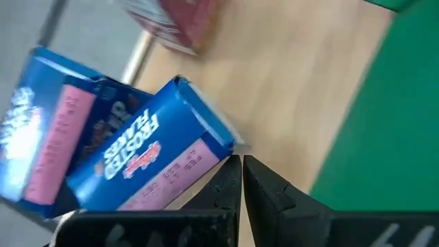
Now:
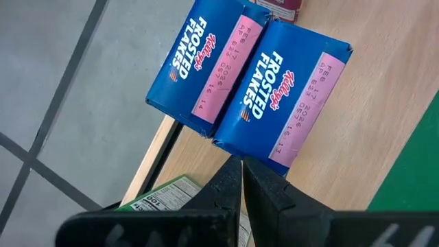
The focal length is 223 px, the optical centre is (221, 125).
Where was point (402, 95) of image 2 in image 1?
[310, 125]
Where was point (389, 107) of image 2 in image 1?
[299, 138]
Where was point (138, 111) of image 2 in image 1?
hidden
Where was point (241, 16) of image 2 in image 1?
[67, 87]
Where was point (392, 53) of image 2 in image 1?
[299, 84]
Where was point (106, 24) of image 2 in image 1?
[63, 35]
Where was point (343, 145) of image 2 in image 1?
hidden
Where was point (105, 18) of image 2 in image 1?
[62, 29]
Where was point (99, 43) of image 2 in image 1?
hidden
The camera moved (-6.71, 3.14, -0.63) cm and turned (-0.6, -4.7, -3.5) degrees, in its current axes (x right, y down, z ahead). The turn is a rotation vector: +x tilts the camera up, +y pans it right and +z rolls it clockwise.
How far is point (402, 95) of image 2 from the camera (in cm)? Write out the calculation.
In image 1: (310, 125)
Lens distortion: small
With the camera's turn undone = (310, 125) rotated by (0.6, 4.7, 3.5) degrees = (332, 129)
Parallax in x = 332 - 402 = -70 px
Pixels from centre = 332 - 221 = 111 px
Depth = (focal length * move right - pixels from centre * move ahead) / parallax = (223 * (-6.71) - 111 * (-0.63)) / (-70) = (-1496.33 - (-69.93)) / (-70) = -1426.4 / (-70) = 20.4 cm
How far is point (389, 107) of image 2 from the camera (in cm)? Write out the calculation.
In image 1: (299, 138)
Lens distortion: small
With the camera's turn undone = (299, 138) rotated by (0.6, 4.7, 3.5) degrees = (319, 142)
Parallax in x = 319 - 389 = -70 px
Pixels from centre = 319 - 221 = 98 px
Depth = (focal length * move right - pixels from centre * move ahead) / parallax = (223 * (-6.71) - 98 * (-0.63)) / (-70) = (-1496.33 - (-61.74)) / (-70) = -1434.59 / (-70) = 20.5 cm
